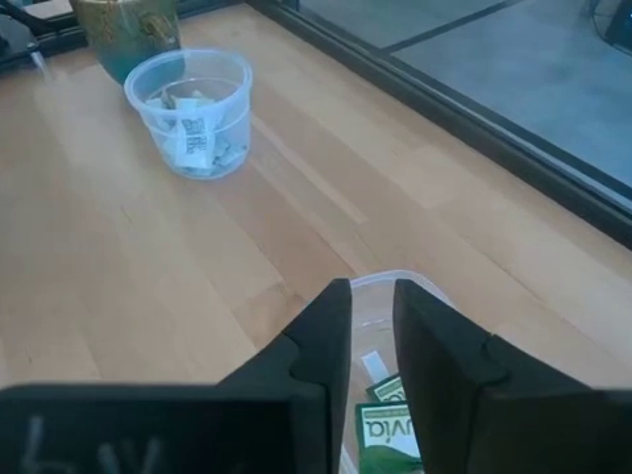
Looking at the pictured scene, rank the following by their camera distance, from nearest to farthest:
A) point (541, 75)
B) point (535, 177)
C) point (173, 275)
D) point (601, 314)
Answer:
point (601, 314) → point (173, 275) → point (535, 177) → point (541, 75)

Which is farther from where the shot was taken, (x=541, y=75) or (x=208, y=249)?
(x=541, y=75)

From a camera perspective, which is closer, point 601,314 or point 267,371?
point 267,371

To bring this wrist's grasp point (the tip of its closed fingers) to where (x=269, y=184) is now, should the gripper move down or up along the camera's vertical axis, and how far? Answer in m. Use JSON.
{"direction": "up", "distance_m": 0.068}

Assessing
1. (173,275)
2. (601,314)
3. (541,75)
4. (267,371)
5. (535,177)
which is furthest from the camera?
(541,75)

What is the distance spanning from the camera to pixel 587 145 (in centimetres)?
183.1

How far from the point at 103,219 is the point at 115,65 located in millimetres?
193

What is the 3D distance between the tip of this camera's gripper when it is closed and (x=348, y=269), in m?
0.227

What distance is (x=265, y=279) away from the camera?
1.095 feet

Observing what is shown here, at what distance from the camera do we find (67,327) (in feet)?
1.027

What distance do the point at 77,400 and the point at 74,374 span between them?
0.299m

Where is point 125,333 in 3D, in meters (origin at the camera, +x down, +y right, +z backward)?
(0.069, -0.135, -0.307)

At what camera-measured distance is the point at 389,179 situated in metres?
0.410

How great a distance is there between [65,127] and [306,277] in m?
0.360

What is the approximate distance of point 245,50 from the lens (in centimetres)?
61.9

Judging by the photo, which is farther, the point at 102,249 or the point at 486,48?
the point at 486,48

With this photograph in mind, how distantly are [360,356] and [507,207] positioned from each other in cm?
19.8

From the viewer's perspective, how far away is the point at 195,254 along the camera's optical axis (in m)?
0.356

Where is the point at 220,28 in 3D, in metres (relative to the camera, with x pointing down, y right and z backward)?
(-0.332, -0.152, -0.678)

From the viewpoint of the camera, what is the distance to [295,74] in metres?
0.566

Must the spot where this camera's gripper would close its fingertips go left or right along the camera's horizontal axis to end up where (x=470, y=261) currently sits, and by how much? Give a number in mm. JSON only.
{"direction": "right", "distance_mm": 108}

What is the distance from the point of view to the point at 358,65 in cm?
54.4

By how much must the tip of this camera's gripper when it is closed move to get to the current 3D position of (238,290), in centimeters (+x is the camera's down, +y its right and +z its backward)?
(2.3, -7.3, -21.9)

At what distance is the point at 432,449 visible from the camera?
78mm

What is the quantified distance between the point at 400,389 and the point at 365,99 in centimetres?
36.8

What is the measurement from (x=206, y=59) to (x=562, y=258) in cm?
35.4

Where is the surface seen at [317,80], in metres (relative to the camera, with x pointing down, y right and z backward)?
(-0.203, 0.003, -0.554)
